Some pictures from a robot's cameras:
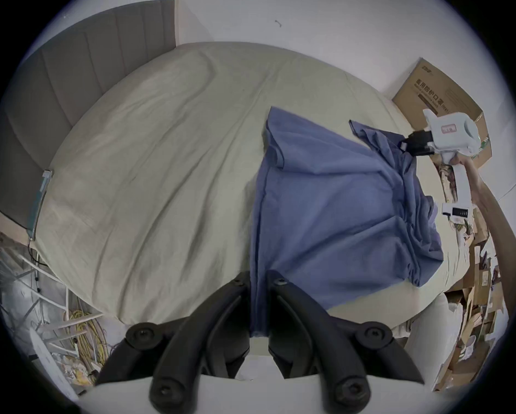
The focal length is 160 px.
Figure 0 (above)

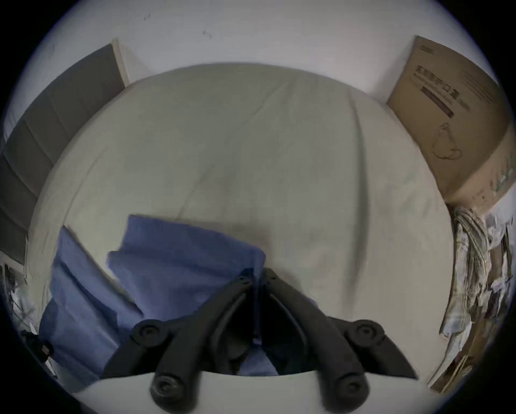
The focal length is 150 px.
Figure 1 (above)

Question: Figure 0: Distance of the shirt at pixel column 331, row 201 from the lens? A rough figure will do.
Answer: Approximately 18 cm.

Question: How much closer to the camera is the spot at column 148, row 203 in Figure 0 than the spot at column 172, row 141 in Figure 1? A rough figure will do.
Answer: 5 cm.

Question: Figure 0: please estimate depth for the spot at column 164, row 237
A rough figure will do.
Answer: Approximately 14 cm.

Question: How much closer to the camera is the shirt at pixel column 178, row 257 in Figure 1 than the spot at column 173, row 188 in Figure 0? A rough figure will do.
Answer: 3 cm.

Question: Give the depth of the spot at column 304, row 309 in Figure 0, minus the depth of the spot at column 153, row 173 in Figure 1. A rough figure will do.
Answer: -11 cm.

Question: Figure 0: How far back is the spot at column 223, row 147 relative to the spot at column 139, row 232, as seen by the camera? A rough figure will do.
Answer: Approximately 6 cm.

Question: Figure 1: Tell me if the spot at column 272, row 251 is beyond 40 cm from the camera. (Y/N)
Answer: N.

